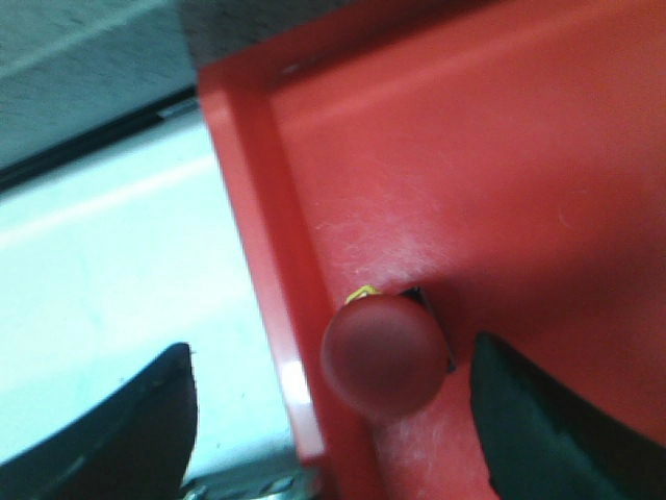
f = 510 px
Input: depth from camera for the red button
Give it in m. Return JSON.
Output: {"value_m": 0.151}
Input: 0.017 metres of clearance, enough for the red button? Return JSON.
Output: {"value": false}
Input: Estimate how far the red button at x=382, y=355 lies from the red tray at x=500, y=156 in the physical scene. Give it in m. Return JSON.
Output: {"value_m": 0.116}
